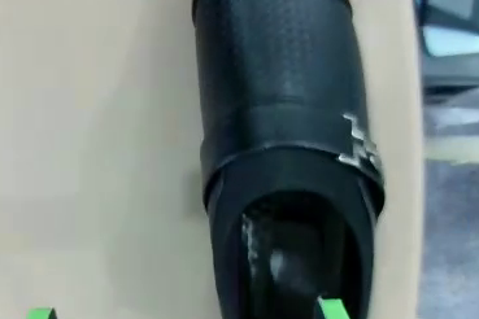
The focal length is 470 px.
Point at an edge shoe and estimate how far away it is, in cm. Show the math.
Position in the image: (283, 79)
Endpoints: (201, 147), (370, 137)
Apparent span = sqrt((370 - 201)**2 + (147 - 137)**2) = 169 px
Physical span ~ 7.4 cm
Distance = focal length * physical span / apparent span = 470 * 7.4 / 169 = 20.6 cm
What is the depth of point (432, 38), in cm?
62.5
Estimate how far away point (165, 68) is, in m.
0.265
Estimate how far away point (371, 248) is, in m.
0.185
